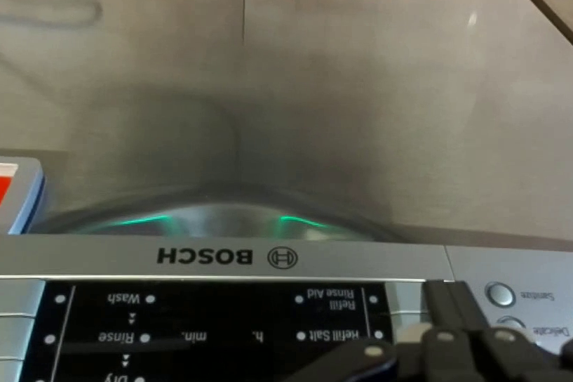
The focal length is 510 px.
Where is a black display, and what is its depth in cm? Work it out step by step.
Position in the image: (175, 340)
Opposite edges: (30, 345), (391, 330)
Apparent size = √((391 - 30)² + (345 - 330)²) = 361 px
Real size ≈ 12.0 cm
Depth = focal length × real size / apparent size = 510 × 12.0 / 361 = 17.0 cm
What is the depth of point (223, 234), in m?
0.22
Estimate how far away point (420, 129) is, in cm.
31.2
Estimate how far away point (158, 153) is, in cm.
25.3
